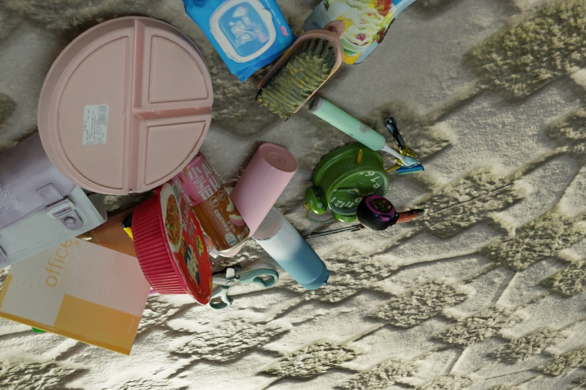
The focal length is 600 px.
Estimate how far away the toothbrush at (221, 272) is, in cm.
108.6
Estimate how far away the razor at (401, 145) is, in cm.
94.7
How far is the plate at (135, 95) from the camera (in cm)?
73.6
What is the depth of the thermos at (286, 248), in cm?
105.3
